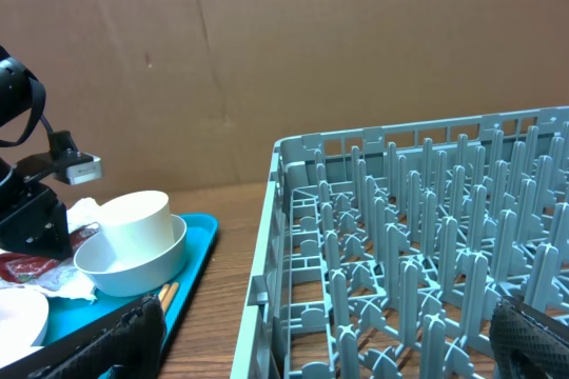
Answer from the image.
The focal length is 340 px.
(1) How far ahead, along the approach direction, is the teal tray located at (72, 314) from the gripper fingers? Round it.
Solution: approx. 20 centimeters
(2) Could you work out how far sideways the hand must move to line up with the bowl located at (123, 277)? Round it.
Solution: 21 centimeters to the left
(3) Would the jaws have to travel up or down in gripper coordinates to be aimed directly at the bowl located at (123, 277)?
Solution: down
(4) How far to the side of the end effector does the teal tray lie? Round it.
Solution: 27 centimeters to the left
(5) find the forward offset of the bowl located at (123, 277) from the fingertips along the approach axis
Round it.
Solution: approx. 21 centimeters
